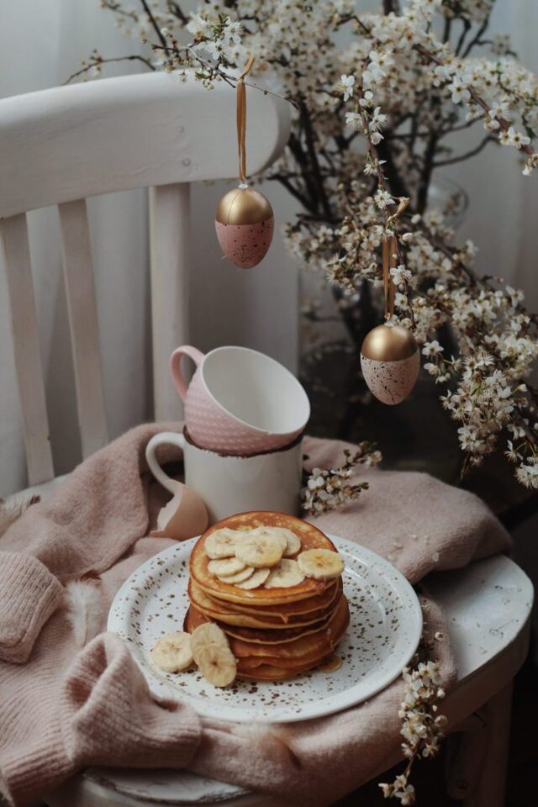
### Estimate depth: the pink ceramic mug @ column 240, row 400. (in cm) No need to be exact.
approx. 135 centimeters

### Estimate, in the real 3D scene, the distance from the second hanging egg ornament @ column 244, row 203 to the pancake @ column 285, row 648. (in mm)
approx. 322 millimeters

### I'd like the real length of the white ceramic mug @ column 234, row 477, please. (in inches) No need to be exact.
approx. 5 inches

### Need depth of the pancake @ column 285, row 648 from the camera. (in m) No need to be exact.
approx. 1.09 meters

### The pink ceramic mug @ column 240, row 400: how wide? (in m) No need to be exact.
approx. 0.13 meters

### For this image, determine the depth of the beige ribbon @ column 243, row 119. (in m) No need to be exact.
approx. 1.03 meters

